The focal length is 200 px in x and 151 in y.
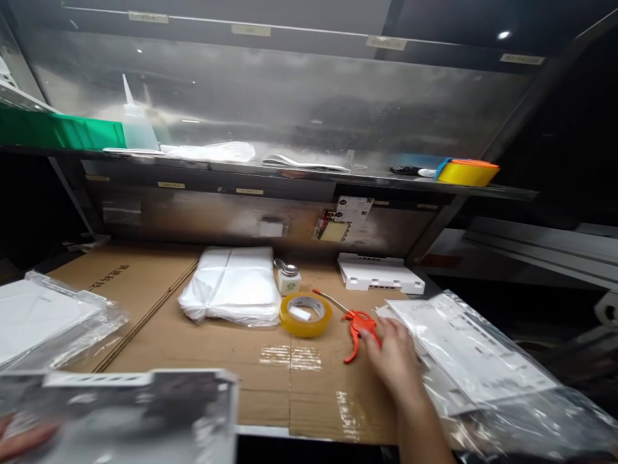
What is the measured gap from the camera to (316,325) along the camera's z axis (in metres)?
0.437

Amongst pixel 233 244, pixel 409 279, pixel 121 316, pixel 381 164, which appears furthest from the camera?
pixel 233 244

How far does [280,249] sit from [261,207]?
33.3cm

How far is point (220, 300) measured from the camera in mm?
426

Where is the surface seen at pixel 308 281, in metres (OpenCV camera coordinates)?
(-0.002, 0.193, 0.602)

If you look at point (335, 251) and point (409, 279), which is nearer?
point (409, 279)

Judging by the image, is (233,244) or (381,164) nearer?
(381,164)

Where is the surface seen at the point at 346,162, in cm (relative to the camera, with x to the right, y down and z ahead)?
(9.8, -24.4, 55.1)

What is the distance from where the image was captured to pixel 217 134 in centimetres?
47.2

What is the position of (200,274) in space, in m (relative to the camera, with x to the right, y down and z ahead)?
(-0.282, 0.144, 0.490)

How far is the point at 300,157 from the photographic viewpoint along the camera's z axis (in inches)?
20.72

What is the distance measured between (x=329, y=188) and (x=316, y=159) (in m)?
0.159

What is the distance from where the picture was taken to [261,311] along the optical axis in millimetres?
434

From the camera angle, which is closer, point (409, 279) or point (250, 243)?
point (409, 279)

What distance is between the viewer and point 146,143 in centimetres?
43.8

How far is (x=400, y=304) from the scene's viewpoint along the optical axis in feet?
1.676

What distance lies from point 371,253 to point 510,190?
0.391m

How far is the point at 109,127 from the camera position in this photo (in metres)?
0.390

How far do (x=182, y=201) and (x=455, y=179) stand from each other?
0.977m

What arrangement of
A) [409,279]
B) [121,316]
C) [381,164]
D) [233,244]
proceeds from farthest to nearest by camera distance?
[233,244]
[409,279]
[381,164]
[121,316]

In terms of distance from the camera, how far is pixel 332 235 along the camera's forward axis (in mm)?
675

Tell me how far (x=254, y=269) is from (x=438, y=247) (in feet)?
2.430

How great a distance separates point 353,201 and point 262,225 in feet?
0.943
